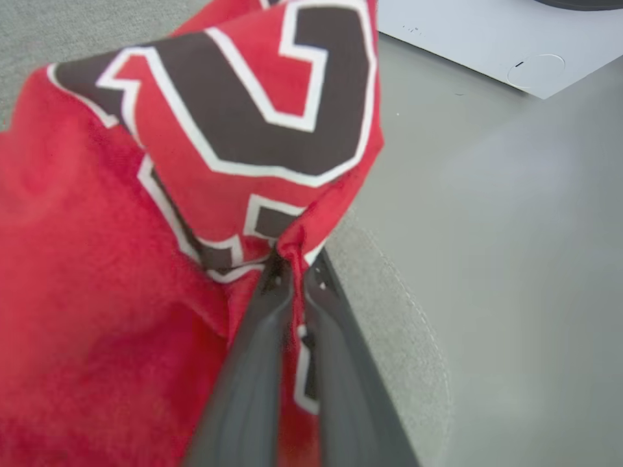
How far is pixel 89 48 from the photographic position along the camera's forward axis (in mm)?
143

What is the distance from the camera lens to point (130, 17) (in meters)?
0.157

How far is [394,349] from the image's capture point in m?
0.165

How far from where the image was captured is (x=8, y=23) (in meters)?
0.132

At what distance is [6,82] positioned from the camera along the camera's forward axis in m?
0.125

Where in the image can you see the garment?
(76, 259)
